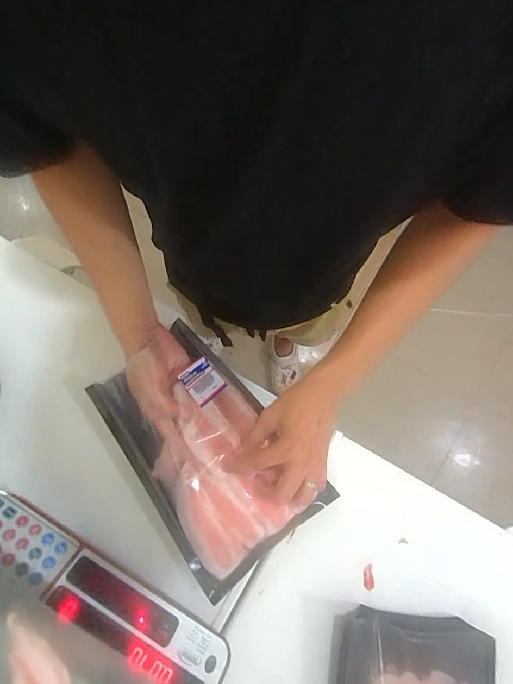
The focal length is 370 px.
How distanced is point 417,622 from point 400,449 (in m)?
1.163

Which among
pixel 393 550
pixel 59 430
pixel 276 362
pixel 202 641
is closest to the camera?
pixel 202 641

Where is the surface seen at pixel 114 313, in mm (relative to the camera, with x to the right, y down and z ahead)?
(-167, -33, 436)

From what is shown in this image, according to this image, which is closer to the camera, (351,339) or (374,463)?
(351,339)

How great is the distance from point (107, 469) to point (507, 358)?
1.604 m

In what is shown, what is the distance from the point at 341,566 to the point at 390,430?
3.879 feet

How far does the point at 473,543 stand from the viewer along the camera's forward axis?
0.462 meters

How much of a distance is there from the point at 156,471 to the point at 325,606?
10.45 inches

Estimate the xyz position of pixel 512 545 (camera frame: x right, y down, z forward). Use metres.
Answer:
(0.324, 0.259, 0.463)

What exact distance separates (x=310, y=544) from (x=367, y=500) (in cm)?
9.3

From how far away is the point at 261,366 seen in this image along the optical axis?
1506 millimetres

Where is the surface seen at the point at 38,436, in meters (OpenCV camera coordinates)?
(-0.304, 0.133, 0.509)

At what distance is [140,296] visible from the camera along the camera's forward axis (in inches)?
17.87

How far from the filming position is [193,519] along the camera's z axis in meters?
0.445

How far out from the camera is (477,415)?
1519 mm

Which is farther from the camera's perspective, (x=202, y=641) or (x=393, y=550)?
(x=393, y=550)

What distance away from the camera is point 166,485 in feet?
1.489

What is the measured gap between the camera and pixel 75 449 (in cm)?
50.6

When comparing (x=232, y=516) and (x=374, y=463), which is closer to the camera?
(x=232, y=516)

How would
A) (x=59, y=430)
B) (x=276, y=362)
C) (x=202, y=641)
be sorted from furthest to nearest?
(x=276, y=362)
(x=59, y=430)
(x=202, y=641)

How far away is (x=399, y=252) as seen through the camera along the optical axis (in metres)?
0.441

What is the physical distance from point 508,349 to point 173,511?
157.8 centimetres

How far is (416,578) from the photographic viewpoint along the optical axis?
0.456 metres
